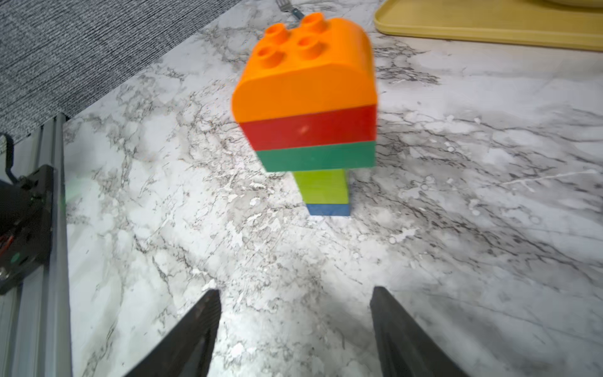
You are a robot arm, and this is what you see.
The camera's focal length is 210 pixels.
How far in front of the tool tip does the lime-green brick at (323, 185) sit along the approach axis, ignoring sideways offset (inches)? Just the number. 2.2
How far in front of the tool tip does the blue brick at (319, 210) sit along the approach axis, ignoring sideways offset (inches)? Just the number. 3.0
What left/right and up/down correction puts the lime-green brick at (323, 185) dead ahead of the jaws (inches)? 0.7 right, then 1.0 up
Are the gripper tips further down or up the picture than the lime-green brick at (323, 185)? down
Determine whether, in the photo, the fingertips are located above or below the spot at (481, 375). above
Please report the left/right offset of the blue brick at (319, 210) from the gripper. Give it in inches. 0.7 right
